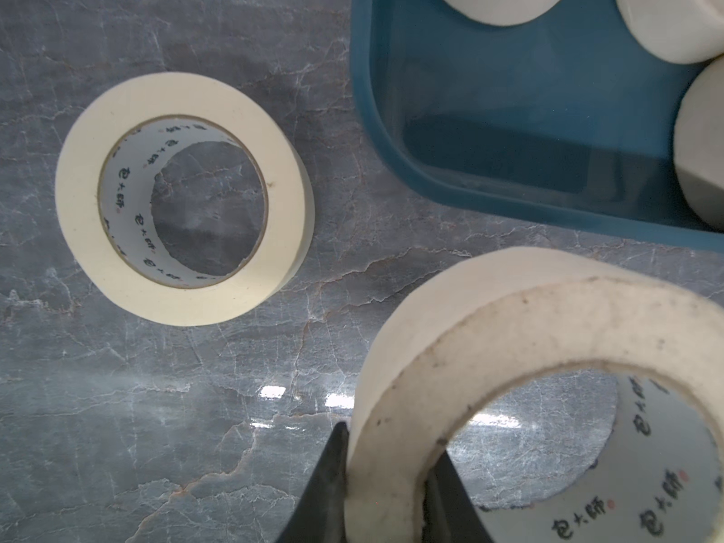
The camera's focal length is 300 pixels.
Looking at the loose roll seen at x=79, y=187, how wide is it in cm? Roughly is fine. 12
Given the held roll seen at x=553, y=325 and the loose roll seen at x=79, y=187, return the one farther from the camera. loose roll
